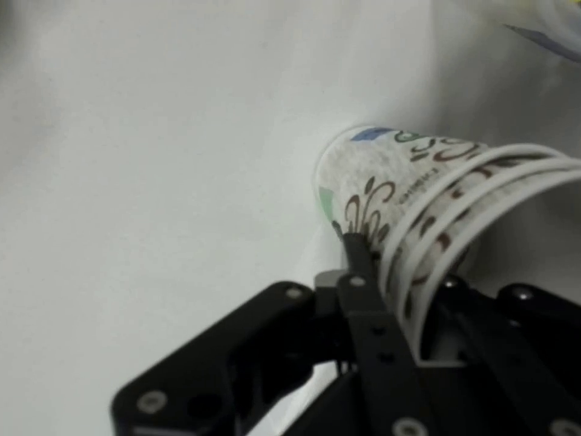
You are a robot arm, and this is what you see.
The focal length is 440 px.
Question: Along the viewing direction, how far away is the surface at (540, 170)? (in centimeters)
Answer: 13.3 cm

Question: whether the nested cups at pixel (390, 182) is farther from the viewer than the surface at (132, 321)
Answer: nope

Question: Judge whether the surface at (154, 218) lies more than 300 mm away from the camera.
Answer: nope

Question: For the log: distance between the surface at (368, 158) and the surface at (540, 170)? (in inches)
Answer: 3.0 in

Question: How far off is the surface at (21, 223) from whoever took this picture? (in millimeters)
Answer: 223 mm

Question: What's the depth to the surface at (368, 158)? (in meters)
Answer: 0.198 m

